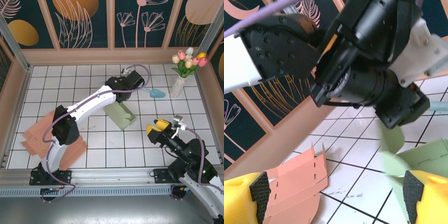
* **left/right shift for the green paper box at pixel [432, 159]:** 195 millimeters to the right
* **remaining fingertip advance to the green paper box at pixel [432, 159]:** 243 millimeters
